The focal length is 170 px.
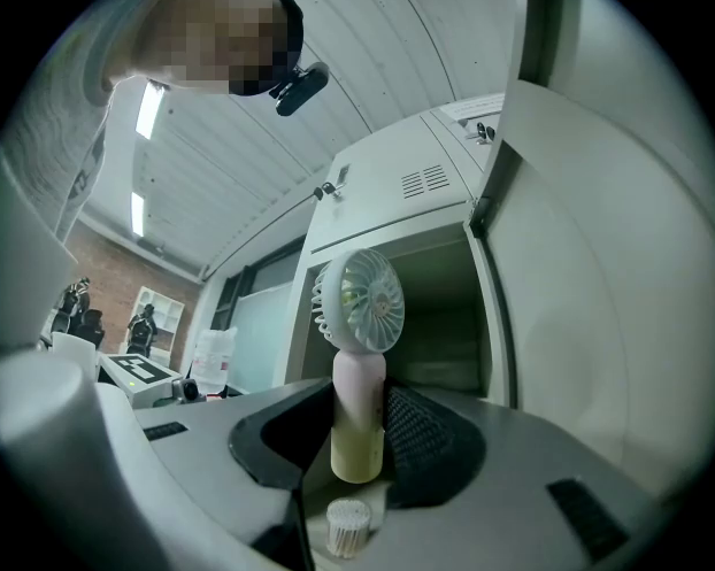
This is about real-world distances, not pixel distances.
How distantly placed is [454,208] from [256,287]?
291.2 cm

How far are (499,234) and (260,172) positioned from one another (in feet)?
7.437

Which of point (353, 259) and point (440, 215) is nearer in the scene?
point (353, 259)

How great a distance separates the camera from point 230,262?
2839 millimetres

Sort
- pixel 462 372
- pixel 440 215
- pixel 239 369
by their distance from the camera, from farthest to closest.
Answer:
pixel 239 369
pixel 462 372
pixel 440 215

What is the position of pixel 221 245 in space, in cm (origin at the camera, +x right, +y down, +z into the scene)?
(-252.3, -75.5, 272.0)

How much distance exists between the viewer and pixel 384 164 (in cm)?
31.2

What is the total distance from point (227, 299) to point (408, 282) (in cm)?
362.8

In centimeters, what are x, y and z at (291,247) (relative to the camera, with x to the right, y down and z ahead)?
(-91.7, -52.8, 230.9)

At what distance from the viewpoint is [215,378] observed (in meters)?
0.893

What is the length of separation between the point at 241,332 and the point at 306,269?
2.430 meters

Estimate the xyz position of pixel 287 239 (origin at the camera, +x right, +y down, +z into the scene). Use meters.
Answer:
(-0.942, -0.625, 2.233)

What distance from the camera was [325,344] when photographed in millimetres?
284

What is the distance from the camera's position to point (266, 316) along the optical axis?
6.199ft

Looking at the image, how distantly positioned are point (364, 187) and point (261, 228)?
7.565 ft

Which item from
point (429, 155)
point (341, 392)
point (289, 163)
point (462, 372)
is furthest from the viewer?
point (289, 163)

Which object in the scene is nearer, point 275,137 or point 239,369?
point 275,137

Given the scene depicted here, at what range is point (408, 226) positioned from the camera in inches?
8.33

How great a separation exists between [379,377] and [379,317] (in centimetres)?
3.6

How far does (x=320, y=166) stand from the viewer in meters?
1.591

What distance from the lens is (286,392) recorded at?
0.247ft

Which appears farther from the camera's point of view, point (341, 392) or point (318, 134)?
point (318, 134)

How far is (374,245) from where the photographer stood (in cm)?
23.1
